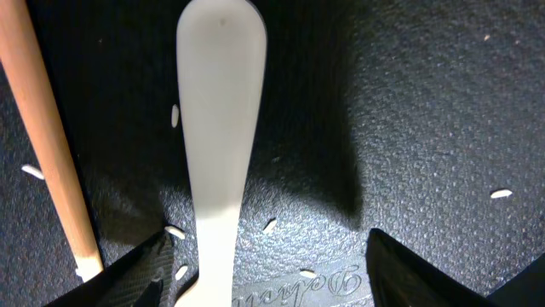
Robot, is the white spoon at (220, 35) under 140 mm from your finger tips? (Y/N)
Y

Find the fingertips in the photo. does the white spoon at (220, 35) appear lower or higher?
higher

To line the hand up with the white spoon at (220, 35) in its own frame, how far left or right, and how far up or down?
left: 13 mm, up: 69 mm

